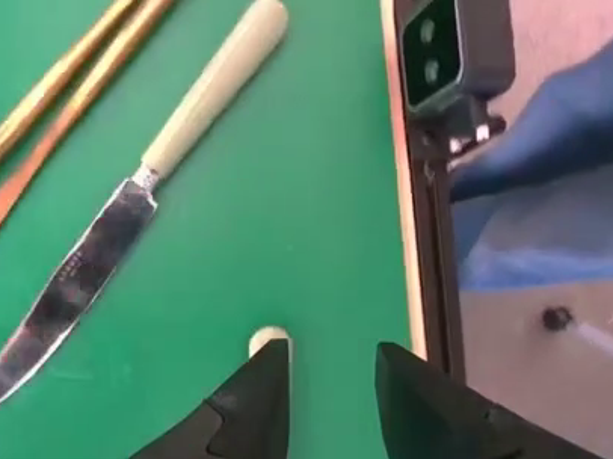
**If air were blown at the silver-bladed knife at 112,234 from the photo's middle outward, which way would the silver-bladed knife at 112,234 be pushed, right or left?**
left

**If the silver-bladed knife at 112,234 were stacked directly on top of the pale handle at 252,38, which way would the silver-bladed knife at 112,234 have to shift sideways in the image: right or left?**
right

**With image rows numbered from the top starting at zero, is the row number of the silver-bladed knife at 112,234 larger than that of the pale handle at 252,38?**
yes

